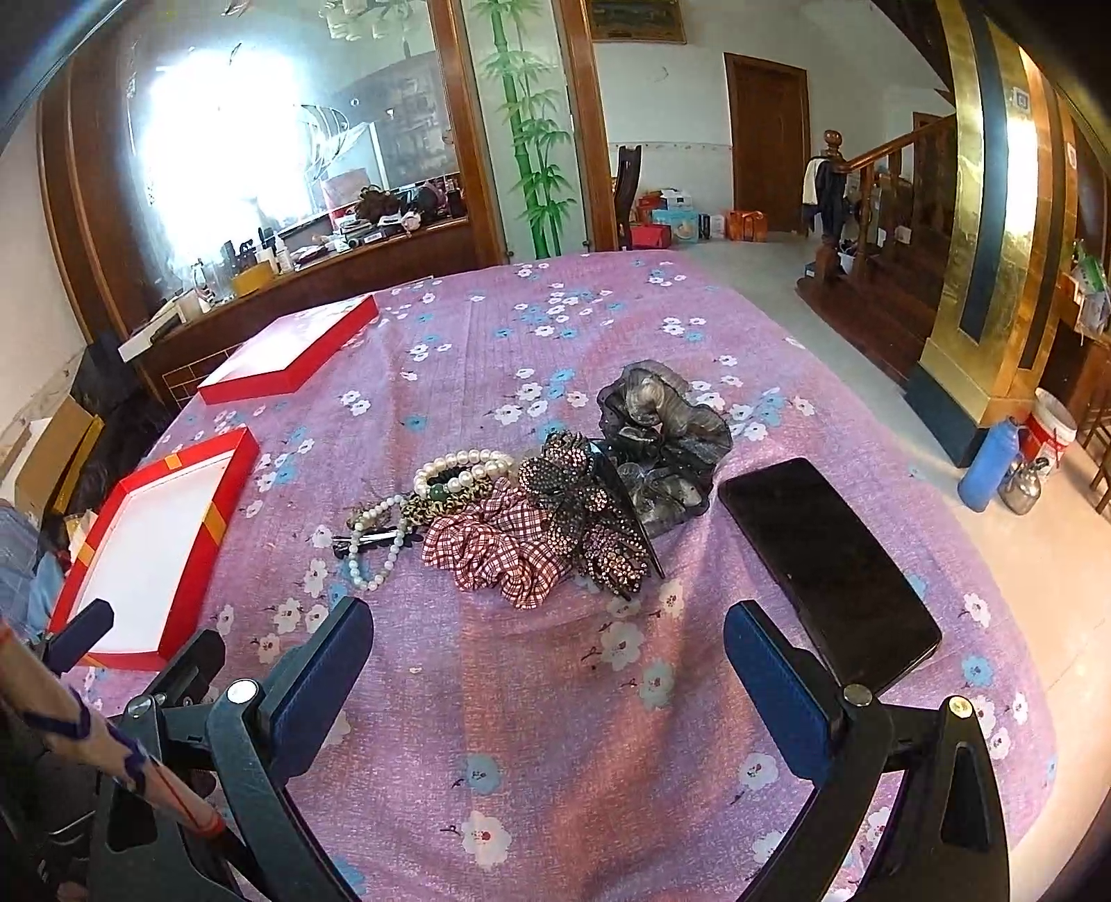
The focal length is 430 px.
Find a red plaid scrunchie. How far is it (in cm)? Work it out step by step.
Pixel: (491, 543)
Endpoints: (457, 514), (552, 588)
Apparent span = sqrt((552 - 457)^2 + (588 - 514)^2) = 120 px
Real span: about 6.8 cm
Distance = focal length * real span / apparent span = 430 * 6.8 / 120 = 24.4 cm
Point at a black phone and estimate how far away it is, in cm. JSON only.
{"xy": [866, 618], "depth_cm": 17.0}
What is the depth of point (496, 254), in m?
0.821
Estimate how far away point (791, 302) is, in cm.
227.7
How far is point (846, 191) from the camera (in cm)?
168.6
